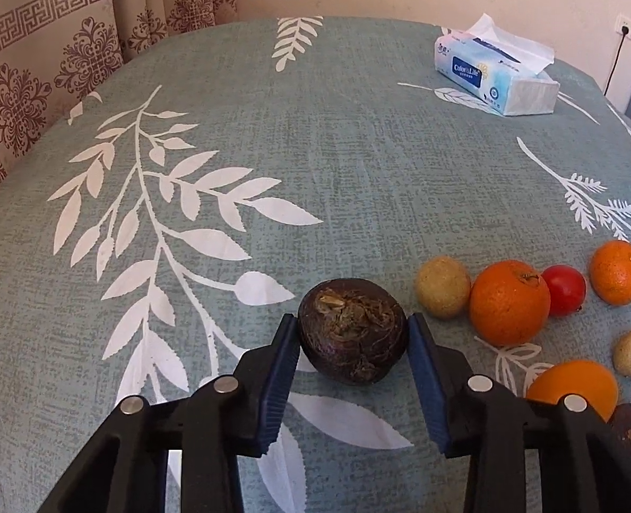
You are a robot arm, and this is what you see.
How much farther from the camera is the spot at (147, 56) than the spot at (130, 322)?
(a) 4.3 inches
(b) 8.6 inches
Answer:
b
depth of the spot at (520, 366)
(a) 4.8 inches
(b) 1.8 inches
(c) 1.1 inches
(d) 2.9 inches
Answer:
a
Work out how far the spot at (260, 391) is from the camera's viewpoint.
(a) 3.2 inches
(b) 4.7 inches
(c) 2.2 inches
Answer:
a
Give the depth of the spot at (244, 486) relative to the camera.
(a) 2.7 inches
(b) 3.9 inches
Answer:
b
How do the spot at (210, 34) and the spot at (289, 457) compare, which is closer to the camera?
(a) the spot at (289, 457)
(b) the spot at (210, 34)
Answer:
a
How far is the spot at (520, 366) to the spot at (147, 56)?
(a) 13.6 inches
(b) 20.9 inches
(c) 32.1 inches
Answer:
b
